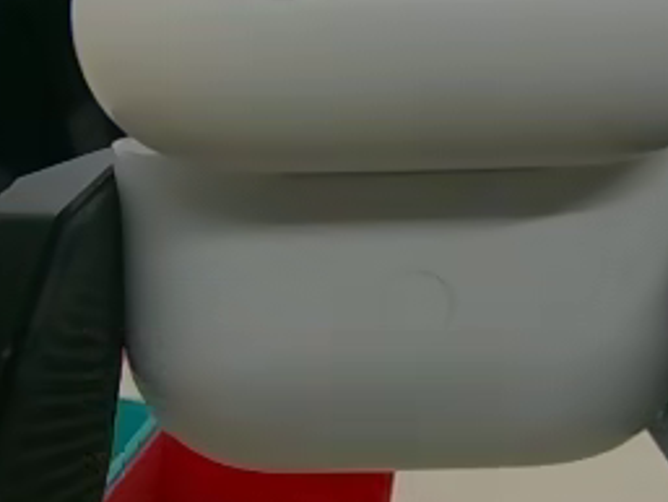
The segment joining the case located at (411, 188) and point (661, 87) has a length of 0.9 inches.
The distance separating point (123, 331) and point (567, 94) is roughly 1.7 inches.
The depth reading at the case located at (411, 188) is 3.4 inches.
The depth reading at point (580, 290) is 3.4 inches.
